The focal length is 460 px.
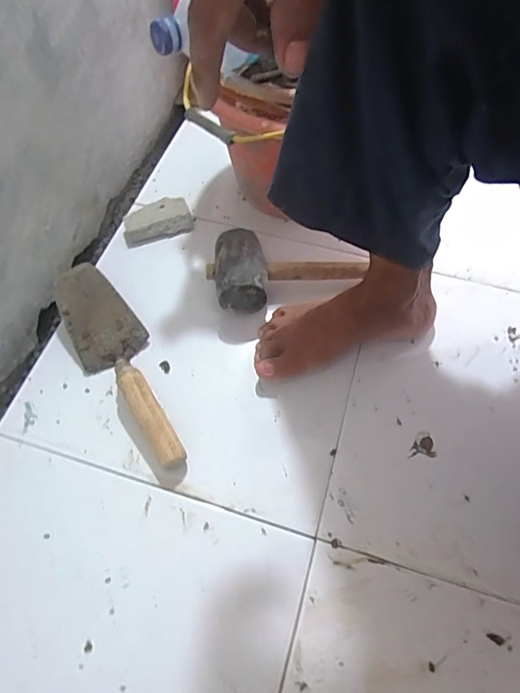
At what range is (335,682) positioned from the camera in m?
0.435

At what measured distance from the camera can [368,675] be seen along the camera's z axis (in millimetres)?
439

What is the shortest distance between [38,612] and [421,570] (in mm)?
398

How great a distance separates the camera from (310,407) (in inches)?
22.55

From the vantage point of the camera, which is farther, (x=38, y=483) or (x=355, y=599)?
(x=38, y=483)

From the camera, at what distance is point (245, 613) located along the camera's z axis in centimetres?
46.4

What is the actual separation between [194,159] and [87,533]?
615 mm

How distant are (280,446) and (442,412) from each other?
8.09 inches

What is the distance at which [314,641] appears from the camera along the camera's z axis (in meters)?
0.454

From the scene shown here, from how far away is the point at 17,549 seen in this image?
0.490 meters

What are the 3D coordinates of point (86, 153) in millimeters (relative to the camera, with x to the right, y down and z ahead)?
(-250, -277, 656)

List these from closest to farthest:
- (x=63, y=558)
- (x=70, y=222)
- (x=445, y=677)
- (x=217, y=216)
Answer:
(x=445, y=677) → (x=63, y=558) → (x=70, y=222) → (x=217, y=216)

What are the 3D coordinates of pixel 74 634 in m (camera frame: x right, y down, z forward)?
(-0.185, 0.287, 0.455)

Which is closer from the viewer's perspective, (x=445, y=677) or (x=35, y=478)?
(x=445, y=677)

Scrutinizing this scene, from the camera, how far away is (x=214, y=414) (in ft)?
1.869

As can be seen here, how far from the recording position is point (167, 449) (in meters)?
0.512

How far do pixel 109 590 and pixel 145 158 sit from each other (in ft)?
2.269

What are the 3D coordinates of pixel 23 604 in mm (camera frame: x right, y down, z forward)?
(-242, 264, 467)

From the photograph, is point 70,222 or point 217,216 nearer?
point 70,222

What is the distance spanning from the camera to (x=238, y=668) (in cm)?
44.3

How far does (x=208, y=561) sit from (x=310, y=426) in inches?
7.49

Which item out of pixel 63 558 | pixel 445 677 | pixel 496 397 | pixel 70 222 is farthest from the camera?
pixel 70 222

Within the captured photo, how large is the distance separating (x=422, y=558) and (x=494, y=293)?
38.5 cm
